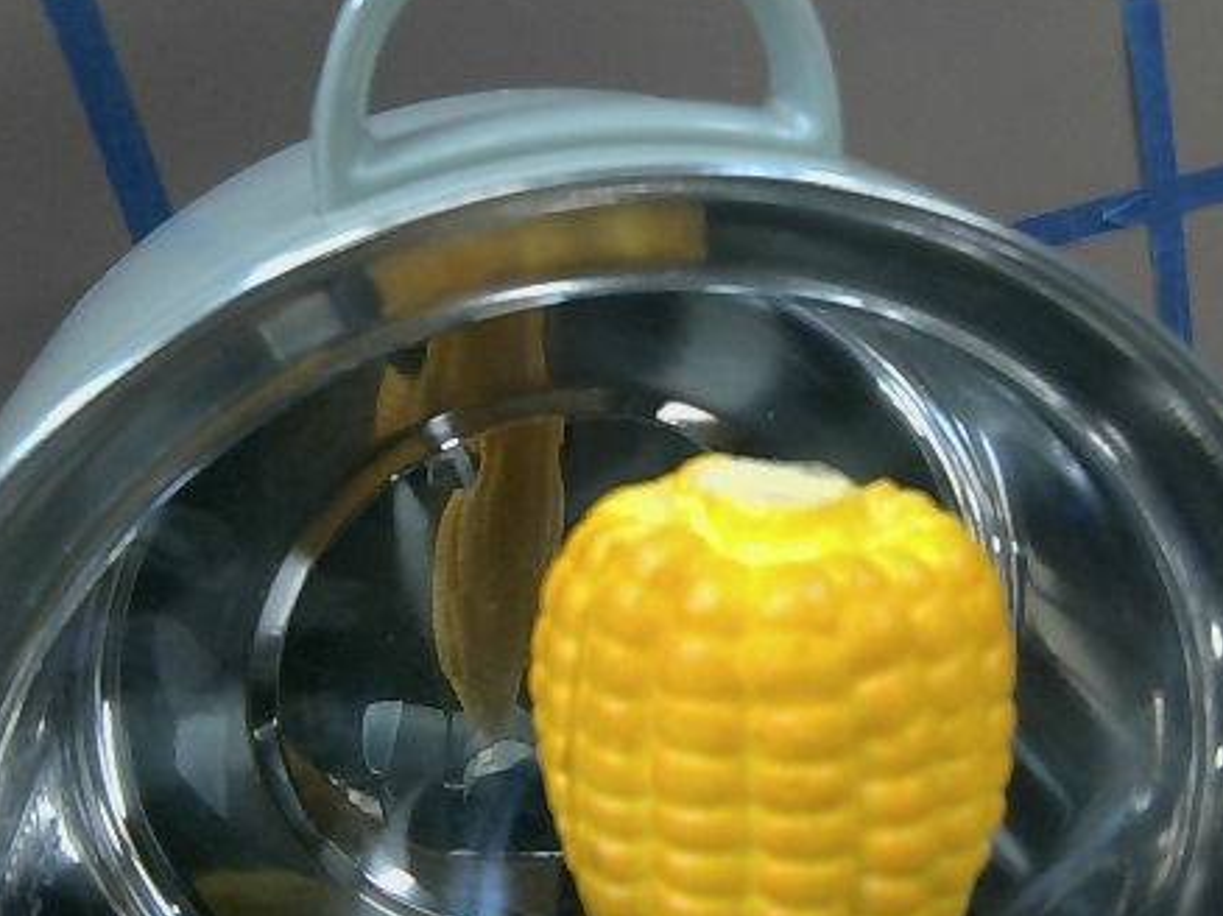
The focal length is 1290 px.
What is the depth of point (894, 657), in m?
0.113
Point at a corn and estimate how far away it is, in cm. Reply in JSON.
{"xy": [774, 646], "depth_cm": 11.1}
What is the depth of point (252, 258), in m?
0.163
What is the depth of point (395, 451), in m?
0.263
